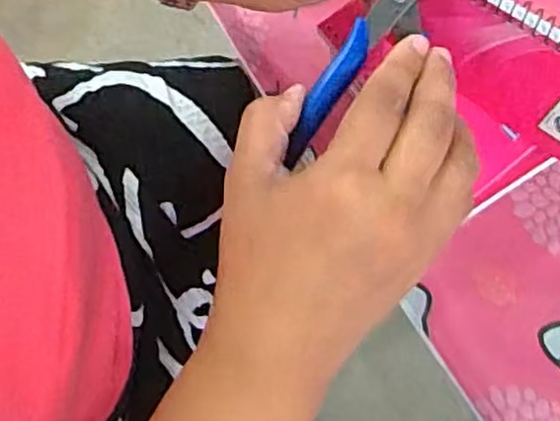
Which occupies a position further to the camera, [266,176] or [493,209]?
[493,209]

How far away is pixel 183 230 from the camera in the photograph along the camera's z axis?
1.603 feet

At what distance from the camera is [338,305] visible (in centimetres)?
27.2

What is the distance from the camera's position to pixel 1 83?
0.261m

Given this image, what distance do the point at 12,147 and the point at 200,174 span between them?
0.755 ft

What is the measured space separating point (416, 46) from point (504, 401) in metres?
0.230

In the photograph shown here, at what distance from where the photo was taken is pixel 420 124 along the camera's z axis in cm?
27.1

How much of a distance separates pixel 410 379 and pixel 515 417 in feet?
2.390

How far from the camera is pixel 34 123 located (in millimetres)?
274

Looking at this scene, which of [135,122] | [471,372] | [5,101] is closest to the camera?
[5,101]

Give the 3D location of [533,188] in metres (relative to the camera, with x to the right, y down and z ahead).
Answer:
(0.161, -0.014, 0.432)

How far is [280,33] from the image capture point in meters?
0.460

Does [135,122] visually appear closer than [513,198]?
No

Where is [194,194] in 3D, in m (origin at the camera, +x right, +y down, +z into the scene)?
(-0.059, -0.012, 0.485)

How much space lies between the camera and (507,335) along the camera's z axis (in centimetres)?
42.1

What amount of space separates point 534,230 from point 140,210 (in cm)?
25.7

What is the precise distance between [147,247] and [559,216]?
0.269m

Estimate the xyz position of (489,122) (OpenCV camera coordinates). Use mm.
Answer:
(116, -49, 373)

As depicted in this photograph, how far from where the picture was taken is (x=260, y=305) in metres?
0.278

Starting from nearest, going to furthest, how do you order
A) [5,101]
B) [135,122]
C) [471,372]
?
[5,101] → [471,372] → [135,122]

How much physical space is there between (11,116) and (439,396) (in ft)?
3.146

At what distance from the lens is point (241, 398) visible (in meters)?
0.280
